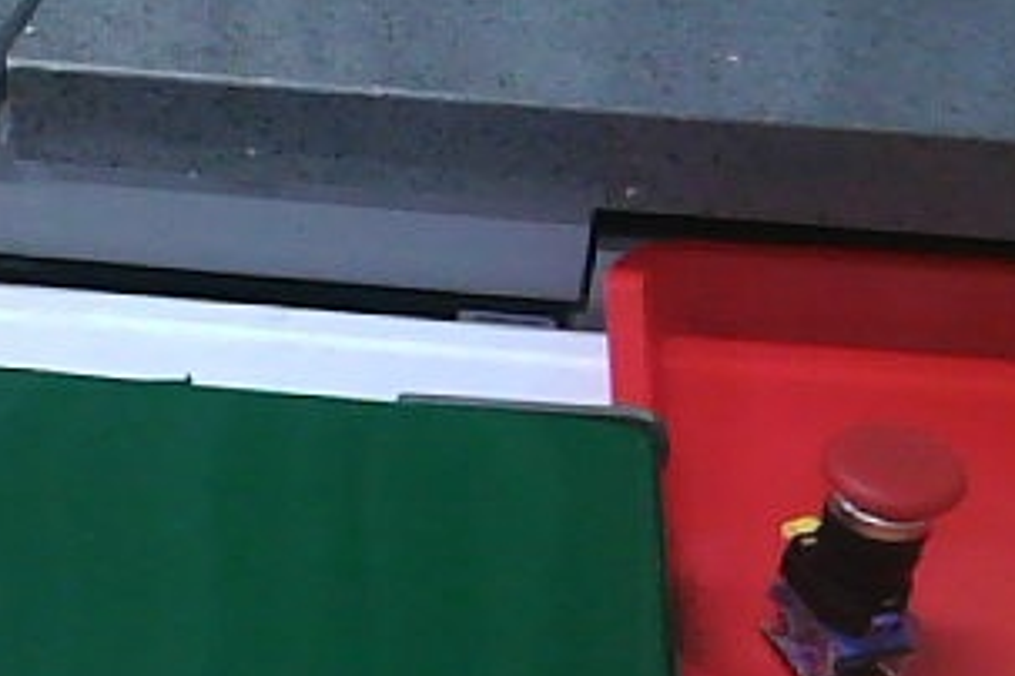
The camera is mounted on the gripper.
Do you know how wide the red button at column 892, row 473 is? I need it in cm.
3.6
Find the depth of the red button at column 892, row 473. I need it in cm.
44.6
